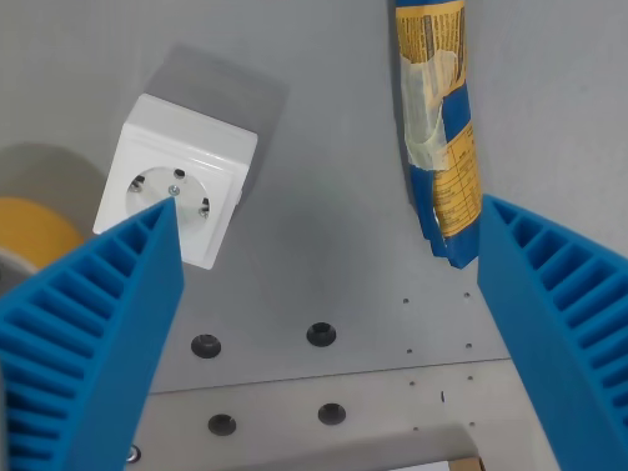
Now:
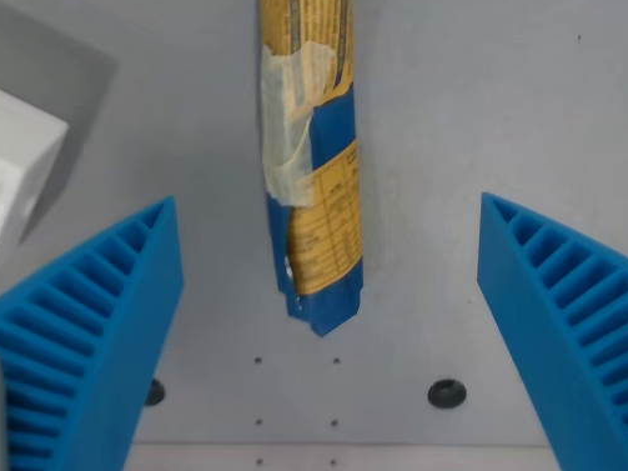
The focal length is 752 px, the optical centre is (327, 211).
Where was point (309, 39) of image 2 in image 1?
[439, 48]
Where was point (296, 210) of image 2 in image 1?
[437, 173]
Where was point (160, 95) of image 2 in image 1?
[323, 104]
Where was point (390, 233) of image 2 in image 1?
[500, 187]
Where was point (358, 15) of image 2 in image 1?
[465, 26]
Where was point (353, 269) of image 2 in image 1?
[479, 215]
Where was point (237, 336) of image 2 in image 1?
[389, 283]
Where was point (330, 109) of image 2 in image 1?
[453, 97]
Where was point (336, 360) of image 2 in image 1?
[466, 294]
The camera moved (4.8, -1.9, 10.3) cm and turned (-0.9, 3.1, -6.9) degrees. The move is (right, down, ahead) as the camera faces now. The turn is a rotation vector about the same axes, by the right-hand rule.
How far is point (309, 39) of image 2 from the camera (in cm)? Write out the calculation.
In image 1: (439, 48)
Lens distortion: small
Corrected for the turn = (439, 48) rotated by (0.9, -3.1, 6.9) degrees = (417, 49)
Parallax in x = 417 - 309 = 108 px
Pixels from centre = 417 - 327 = 90 px
Depth = (focal length × move right - pixels from centre × move ahead) / parallax = (752 × 4.8 - 90 × 10.3) / 108 = (3609.6 - 927) / 108 = 2682.6 / 108 = 24.8 cm
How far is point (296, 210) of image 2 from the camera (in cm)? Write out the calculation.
In image 1: (437, 173)
Lens distortion: small
Corrected for the turn = (437, 173) rotated by (0.9, -3.1, 6.9) degrees = (400, 172)
Parallax in x = 400 - 296 = 104 px
Pixels from centre = 400 - 327 = 73 px
Depth = (focal length × move right - pixels from centre × move ahead) / parallax = (752 × 4.8 - 73 × 10.3) / 104 = (3609.6 - 751.9) / 104 = 2857.7 / 104 = 27.5 cm
